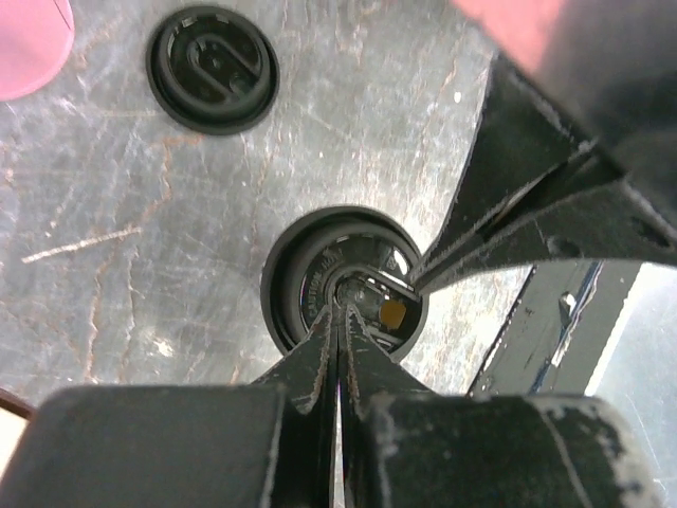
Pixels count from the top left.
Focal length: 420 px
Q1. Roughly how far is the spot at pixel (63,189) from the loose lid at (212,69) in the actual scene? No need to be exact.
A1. 12 cm.

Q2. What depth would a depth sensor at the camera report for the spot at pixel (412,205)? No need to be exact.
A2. 34 cm.

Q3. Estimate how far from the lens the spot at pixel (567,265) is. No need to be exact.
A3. 40 cm.

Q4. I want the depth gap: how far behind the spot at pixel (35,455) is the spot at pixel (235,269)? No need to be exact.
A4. 27 cm.

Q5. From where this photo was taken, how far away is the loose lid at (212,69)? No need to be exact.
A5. 27 cm.

